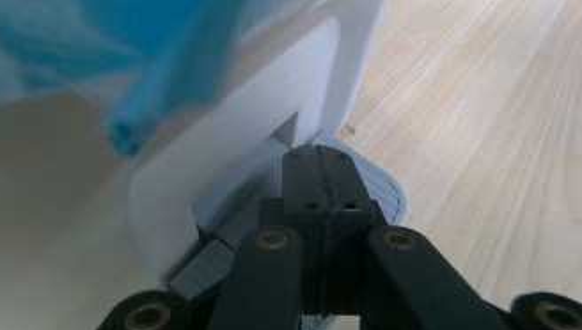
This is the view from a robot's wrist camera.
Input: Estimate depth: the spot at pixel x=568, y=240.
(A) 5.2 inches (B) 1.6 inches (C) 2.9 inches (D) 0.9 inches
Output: A
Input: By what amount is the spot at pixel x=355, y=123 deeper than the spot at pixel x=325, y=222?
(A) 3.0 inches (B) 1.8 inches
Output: A
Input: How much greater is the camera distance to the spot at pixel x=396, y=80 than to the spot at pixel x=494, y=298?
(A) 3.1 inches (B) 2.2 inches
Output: B
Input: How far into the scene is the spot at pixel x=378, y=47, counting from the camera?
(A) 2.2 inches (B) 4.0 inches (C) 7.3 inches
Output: C
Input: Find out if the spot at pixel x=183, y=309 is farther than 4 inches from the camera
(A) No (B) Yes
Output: A
